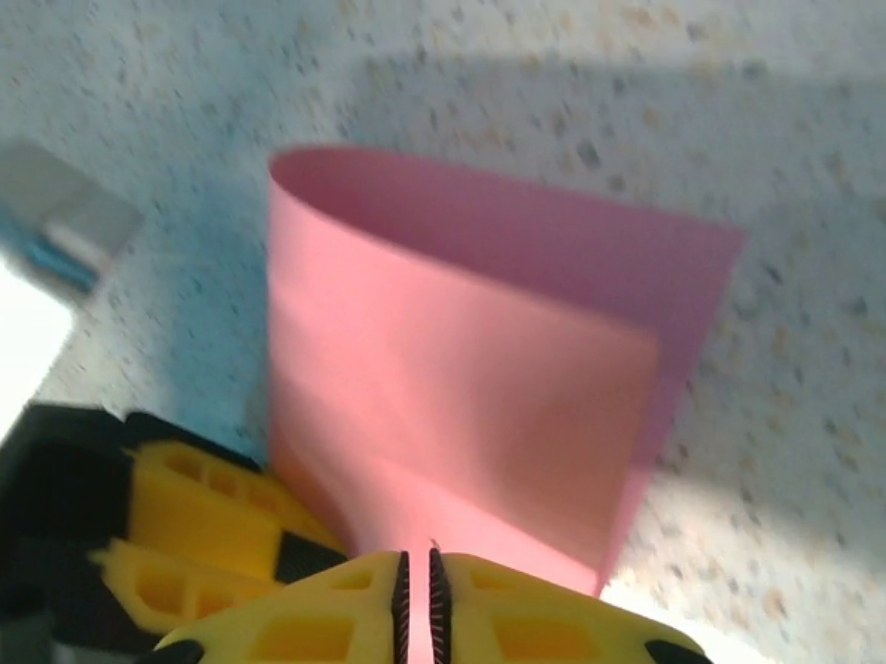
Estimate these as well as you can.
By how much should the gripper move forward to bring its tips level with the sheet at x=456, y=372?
4.7cm
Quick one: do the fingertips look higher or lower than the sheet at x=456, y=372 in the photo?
lower
